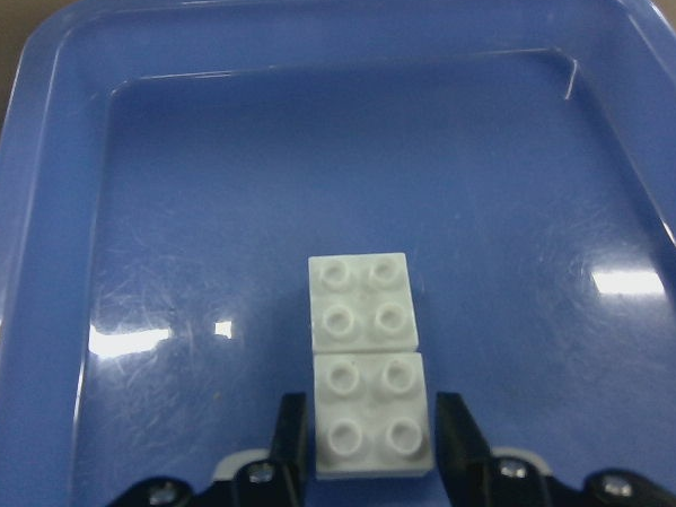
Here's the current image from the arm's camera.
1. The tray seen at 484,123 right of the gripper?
Yes
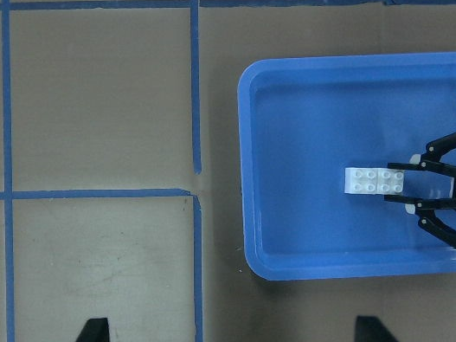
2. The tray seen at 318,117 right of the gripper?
Yes
